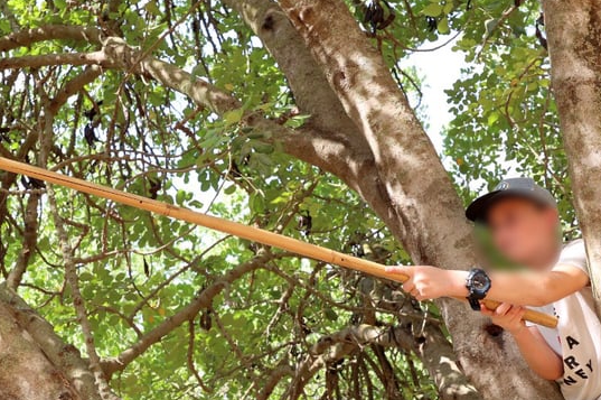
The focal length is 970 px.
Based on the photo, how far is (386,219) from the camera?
10.4 feet

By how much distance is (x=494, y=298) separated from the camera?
236 cm

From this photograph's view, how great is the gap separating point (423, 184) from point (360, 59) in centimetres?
45

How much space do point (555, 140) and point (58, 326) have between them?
420 centimetres

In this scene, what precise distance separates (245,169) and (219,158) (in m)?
0.12

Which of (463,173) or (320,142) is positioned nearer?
(320,142)

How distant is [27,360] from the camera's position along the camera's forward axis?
224 centimetres

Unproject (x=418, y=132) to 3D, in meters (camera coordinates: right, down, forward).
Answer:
(0.35, -0.20, 3.00)

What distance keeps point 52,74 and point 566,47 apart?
3611 mm

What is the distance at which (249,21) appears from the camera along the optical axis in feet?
13.6

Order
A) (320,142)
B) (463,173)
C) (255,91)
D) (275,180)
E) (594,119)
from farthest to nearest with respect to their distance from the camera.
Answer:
1. (463,173)
2. (275,180)
3. (255,91)
4. (320,142)
5. (594,119)

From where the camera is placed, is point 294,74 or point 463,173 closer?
point 294,74

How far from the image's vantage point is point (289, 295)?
541 cm

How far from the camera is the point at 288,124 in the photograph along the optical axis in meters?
3.49

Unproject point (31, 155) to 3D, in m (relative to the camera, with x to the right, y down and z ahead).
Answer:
(-1.60, -0.27, 5.67)

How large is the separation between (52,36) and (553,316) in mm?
3345

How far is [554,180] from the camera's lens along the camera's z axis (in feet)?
19.2

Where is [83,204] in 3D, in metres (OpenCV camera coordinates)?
(-1.37, 0.03, 6.03)

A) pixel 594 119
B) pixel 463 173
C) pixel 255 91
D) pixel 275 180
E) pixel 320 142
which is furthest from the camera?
pixel 463 173

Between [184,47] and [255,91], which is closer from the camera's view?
[255,91]

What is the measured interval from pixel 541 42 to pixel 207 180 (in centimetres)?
196

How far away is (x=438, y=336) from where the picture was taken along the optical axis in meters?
4.70

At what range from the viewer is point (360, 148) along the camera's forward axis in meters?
3.40
